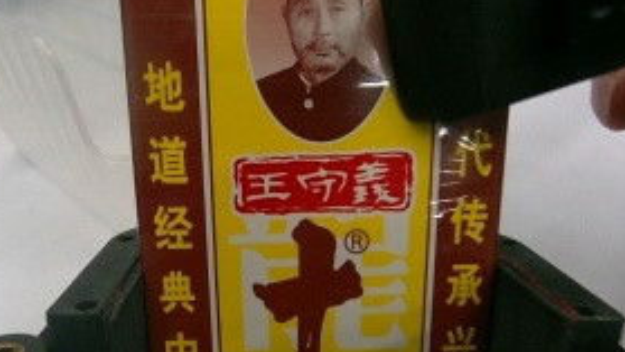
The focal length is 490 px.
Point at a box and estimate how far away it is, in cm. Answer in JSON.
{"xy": [319, 211], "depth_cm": 7.6}
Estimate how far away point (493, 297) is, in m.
0.080
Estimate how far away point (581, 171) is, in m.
0.253
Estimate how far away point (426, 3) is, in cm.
6.8
